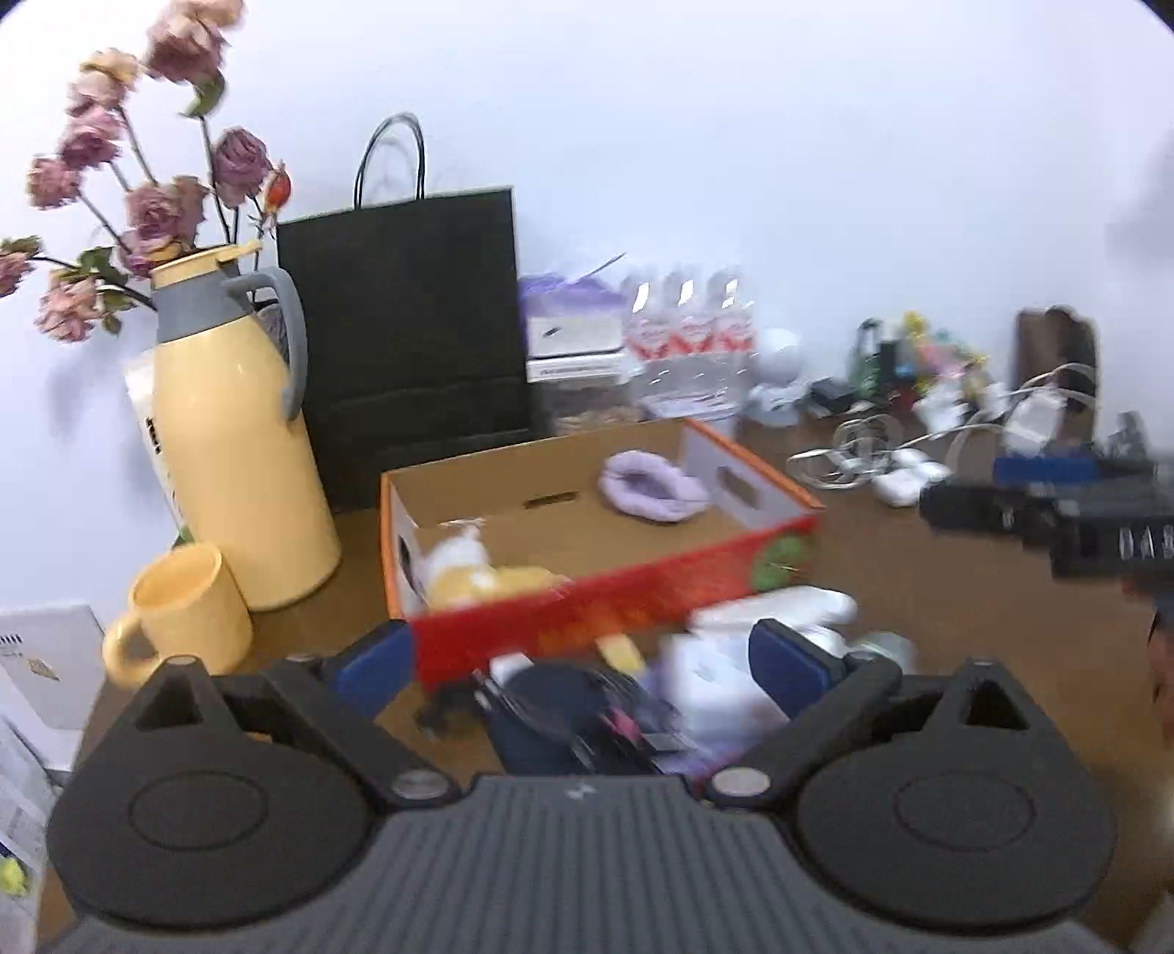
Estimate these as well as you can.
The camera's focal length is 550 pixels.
In the real world, how long is the purple scrunchie?

Approximately 10.8 centimetres.

3.6 centimetres: is the purple scrunchie wider than that? Answer yes or no.

Yes.

Give the 3D distance separating the tabletop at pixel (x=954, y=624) and the cardboard box at pixel (x=617, y=588).

Approximately 28.3 centimetres.

Which one's further back, the tabletop or the purple scrunchie?

The purple scrunchie.

Can you tell how far the cardboard box is from the camera?

Approximately 36.0 centimetres.

